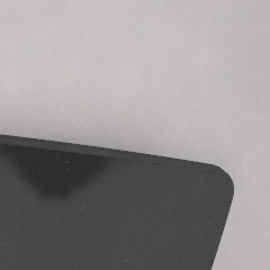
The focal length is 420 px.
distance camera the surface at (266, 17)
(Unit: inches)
6.5 in.

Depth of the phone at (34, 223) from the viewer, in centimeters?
15.8 cm.

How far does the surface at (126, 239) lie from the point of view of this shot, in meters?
0.166 m.

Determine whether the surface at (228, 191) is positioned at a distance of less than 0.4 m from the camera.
Yep.

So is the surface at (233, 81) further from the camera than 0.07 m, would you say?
Yep.

